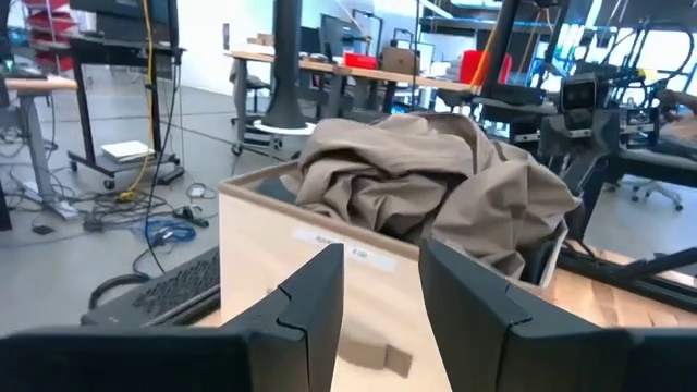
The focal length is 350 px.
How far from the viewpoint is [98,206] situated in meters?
2.258

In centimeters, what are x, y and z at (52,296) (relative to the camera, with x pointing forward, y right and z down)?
(149.4, -127.9, 41.5)

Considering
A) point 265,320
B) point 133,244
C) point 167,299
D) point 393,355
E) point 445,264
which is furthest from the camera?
point 133,244

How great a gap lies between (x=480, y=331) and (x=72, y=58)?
9.526 ft

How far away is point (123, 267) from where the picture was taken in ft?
5.703

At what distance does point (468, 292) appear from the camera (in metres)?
0.073

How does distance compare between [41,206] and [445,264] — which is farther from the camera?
[41,206]

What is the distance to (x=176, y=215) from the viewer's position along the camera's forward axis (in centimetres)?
225.5

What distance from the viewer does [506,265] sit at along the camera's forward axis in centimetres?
31.1

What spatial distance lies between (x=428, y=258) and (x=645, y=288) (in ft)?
2.657

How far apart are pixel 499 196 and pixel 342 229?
13.7cm

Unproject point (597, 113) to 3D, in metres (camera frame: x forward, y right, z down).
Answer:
(0.497, 0.350, -0.122)

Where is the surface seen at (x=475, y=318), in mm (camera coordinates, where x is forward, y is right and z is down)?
(71, 25, 24)

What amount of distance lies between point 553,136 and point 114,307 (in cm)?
81.5

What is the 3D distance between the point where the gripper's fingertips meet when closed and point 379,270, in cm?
17.2

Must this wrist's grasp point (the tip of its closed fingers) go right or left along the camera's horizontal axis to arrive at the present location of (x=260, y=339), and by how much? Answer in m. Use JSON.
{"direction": "left", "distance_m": 0.020}

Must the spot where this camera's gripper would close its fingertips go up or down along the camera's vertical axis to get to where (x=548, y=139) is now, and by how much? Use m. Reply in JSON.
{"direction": "up", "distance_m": 0.108}

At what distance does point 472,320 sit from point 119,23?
288.0 centimetres

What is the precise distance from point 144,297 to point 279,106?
4.790ft

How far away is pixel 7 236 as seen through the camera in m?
1.853

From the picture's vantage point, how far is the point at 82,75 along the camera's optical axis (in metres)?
2.261

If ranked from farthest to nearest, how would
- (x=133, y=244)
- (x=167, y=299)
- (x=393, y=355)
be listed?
(x=133, y=244) → (x=167, y=299) → (x=393, y=355)

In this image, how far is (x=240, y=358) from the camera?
34mm

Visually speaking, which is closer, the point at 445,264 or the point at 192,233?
the point at 445,264

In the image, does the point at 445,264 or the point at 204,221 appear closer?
the point at 445,264

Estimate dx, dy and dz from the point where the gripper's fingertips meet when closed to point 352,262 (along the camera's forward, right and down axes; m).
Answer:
(0.179, -0.009, 0.032)

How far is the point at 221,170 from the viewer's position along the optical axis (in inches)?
122.10
